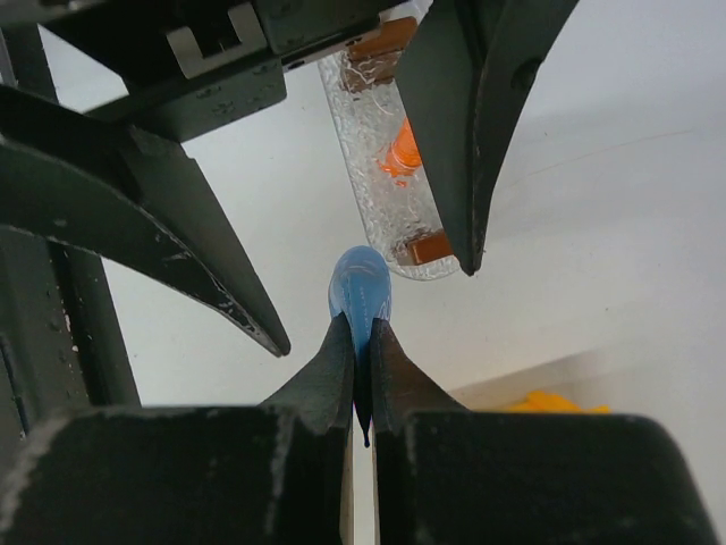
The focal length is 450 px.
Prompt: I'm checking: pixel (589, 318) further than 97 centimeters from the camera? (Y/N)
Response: N

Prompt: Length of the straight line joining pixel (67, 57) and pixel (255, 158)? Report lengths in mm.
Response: Around 191 millimeters, point to point.

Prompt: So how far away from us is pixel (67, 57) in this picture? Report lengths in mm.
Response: I'd say 399 millimeters.

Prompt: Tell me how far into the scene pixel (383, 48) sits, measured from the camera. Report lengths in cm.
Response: Approximately 34.5 centimeters.

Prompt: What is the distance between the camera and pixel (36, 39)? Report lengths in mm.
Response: Depth: 399 millimeters.

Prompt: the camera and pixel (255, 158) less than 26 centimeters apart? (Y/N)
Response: N

